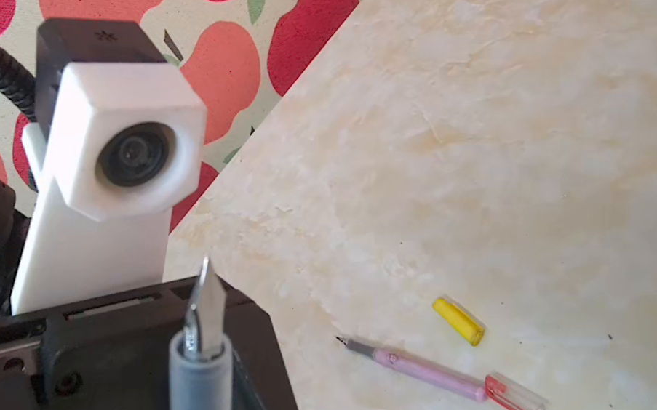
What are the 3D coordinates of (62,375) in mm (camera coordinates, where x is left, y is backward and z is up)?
(74, -124, -46)

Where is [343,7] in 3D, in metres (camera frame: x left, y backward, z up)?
(-0.016, -0.799, 0.292)

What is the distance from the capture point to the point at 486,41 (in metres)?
0.562

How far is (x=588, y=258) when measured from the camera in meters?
0.398

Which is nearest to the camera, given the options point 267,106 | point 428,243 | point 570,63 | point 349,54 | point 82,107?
point 82,107

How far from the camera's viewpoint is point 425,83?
57.4 centimetres

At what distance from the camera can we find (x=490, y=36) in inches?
22.16

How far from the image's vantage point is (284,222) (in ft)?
1.869

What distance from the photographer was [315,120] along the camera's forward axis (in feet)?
2.108

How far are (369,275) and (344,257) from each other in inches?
1.38

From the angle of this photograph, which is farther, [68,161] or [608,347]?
[608,347]

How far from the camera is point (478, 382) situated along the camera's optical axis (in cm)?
38.4

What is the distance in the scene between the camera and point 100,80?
0.328 ft

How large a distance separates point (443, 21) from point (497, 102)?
0.500 feet

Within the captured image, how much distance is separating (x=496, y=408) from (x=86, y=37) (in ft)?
1.157

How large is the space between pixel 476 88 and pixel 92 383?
47.8 centimetres

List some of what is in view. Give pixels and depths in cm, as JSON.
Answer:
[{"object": "pink pen", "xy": [415, 370], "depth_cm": 40.1}]

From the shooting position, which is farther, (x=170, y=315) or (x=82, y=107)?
(x=170, y=315)
